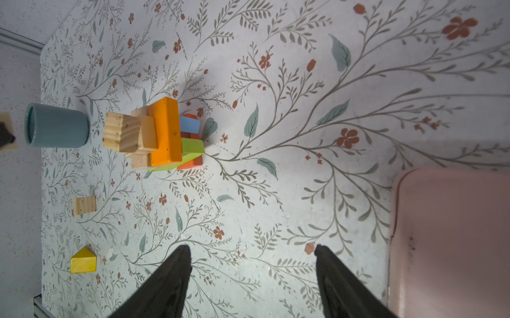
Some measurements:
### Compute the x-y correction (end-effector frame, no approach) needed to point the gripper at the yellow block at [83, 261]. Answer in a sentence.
Centering the claw on the yellow block at [83, 261] means moving it 32.7 cm left and 24.0 cm down.

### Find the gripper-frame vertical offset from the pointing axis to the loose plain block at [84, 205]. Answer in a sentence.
The gripper's vertical error to the loose plain block at [84, 205], expressed in its own frame, is 14.9 cm down.

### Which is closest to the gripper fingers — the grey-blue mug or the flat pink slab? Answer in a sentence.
Of the flat pink slab and the grey-blue mug, the fingertips are closer to the flat pink slab.

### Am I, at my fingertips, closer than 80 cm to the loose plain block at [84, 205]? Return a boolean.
true

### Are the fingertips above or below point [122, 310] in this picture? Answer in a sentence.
The fingertips appear above point [122, 310] in the picture.

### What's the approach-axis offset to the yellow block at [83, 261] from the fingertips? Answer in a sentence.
Along the gripper's pointing direction, the yellow block at [83, 261] lies ahead of the fingertips by 16.1 cm.

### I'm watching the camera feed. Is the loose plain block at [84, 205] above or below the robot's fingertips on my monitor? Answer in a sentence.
In the picture, the loose plain block at [84, 205] is above the robot's fingertips.

